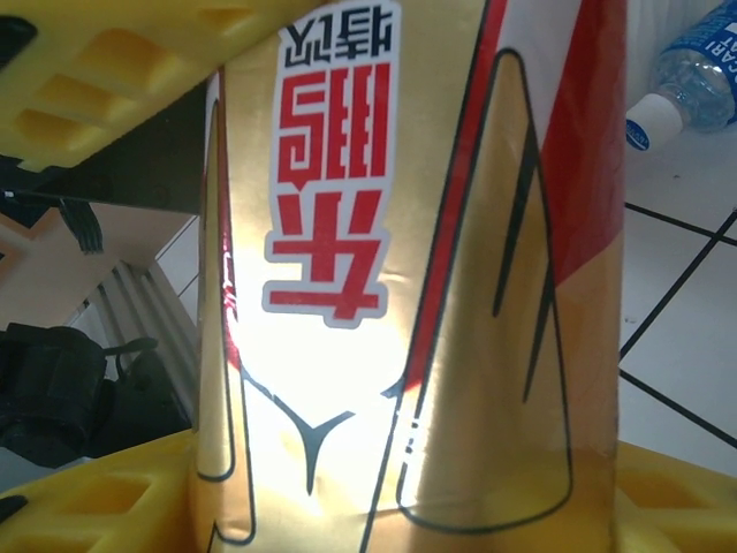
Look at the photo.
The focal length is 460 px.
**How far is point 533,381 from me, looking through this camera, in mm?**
approx. 54 mm

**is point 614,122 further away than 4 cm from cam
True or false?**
true

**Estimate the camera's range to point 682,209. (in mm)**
approx. 282 mm

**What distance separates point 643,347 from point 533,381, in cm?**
approx. 24.3 cm

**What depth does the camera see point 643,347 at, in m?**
approx. 0.255 m

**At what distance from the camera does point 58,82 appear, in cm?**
approx. 6.1 cm

